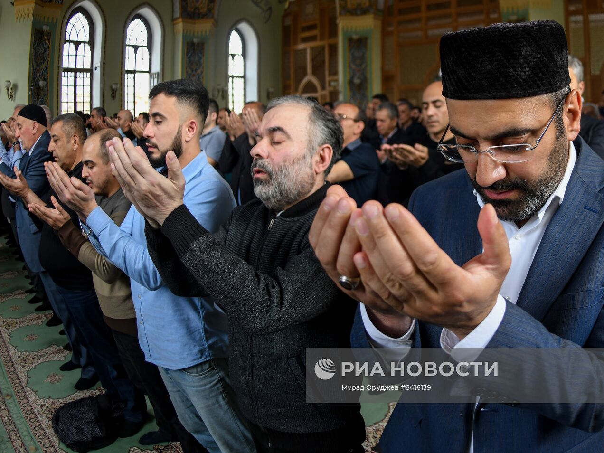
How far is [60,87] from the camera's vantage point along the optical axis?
32.5 feet

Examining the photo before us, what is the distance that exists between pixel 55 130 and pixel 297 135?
246cm

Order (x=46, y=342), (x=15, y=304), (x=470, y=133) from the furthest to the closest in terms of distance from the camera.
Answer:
(x=15, y=304), (x=46, y=342), (x=470, y=133)

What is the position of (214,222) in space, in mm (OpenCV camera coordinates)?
(-347, -14, 2085)

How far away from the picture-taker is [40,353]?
412cm

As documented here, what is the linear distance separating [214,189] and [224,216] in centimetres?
12

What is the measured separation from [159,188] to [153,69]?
12.5 m

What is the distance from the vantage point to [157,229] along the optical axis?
5.30 ft

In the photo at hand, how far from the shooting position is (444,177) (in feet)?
4.48

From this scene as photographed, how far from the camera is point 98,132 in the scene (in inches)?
116

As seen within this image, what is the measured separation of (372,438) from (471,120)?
2.20 metres

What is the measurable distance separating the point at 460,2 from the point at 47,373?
545 inches

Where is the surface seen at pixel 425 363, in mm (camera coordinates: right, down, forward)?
(258, 286, 1098)

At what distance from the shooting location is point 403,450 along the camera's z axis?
125 centimetres

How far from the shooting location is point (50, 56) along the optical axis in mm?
9753

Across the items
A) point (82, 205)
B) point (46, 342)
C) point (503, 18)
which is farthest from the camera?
point (503, 18)

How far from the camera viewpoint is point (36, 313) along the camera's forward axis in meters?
5.10

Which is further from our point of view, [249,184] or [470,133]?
[249,184]

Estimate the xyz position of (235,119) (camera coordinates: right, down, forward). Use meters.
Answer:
(-0.71, -1.14, 5.61)

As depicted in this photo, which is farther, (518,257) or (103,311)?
(103,311)

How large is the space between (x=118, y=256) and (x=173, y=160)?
24.5 inches

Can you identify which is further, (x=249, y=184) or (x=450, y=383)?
(x=249, y=184)

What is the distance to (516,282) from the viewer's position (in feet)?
3.75
